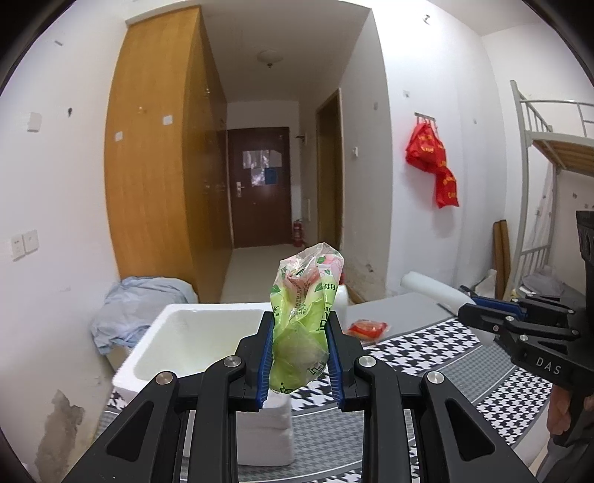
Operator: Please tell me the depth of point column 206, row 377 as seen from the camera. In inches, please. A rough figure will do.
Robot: 3 inches
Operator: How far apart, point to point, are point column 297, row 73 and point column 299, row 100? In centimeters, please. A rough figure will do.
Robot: 102 centimeters
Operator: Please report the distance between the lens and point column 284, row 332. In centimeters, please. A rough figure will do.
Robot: 10 centimeters
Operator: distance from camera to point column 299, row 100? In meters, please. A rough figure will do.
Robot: 3.19 meters
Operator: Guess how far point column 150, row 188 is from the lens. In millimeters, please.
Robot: 1109 millimeters
